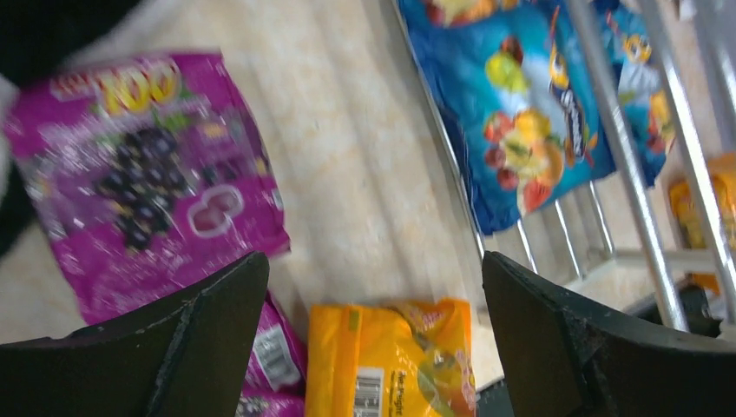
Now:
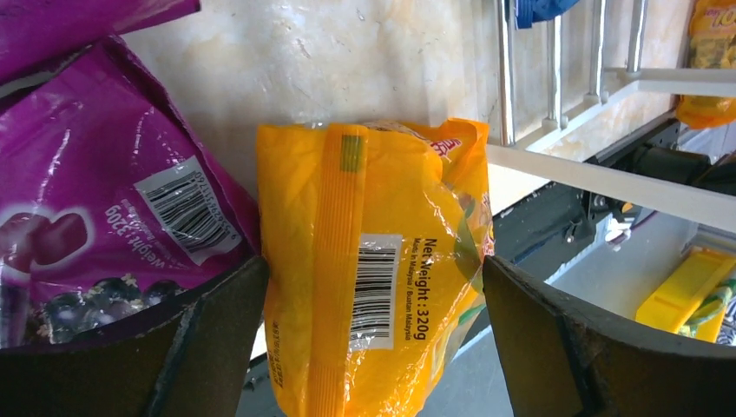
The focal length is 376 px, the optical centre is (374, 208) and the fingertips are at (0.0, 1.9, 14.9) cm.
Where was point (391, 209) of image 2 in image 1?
[376, 352]
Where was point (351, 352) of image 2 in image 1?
out of view
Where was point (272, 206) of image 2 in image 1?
[314, 351]
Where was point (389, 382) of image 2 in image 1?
out of view
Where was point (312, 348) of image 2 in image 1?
out of view
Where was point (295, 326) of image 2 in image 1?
out of view
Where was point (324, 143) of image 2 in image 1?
[341, 315]
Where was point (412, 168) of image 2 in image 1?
[388, 329]
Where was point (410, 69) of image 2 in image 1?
[416, 266]
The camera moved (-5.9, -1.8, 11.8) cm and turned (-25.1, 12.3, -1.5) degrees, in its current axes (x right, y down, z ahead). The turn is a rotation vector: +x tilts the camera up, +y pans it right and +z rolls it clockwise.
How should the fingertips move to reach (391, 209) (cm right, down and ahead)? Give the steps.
In image 1: (376, 352)
Lens distortion: small
Without the rotation = (376, 352) rotated by (25.1, -12.3, 1.5) degrees = (294, 180)
Shift in x = 294 - 391 = -97 px
Pixels from centre = 294 - 374 = -80 px
Depth = (focal length × move right - pixels from centre × move ahead) / shift = (376 × (-5.9) - (-80) × 11.8) / (-97) = (-2218.4 - (-944)) / (-97) = -1274.4 / (-97) = 13.1 cm
Right of the camera = (x - centre x) × depth / focal length = (391 - 374) × 13.1 / 376 = 0.6 cm
Down from the camera = (y - centre y) × depth / focal length = (209 - 208) × 13.1 / 376 = 0.0 cm
From the fingertips = (right, down, depth) - fingertips = (0.6, 0.0, 13.1) - (0.0, 1.9, 14.9) = (0.6, -1.9, -1.8) cm
Between the fingers? no
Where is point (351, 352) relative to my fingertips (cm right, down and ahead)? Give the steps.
In image 1: out of view, so can't triangulate
Depth by eye ≈ 14.5 cm
Right of the camera = (x - centre x) × depth / focal length = (351 - 374) × 14.5 / 376 = -0.9 cm
Down from the camera = (y - centre y) × depth / focal length = (352 - 208) × 14.5 / 376 = 5.6 cm
From the fingertips = (right, down, depth) - fingertips = (-0.9, 5.6, 14.5) - (0.0, 1.9, 14.9) = (-0.9, 3.7, -0.4) cm
Between the fingers? no
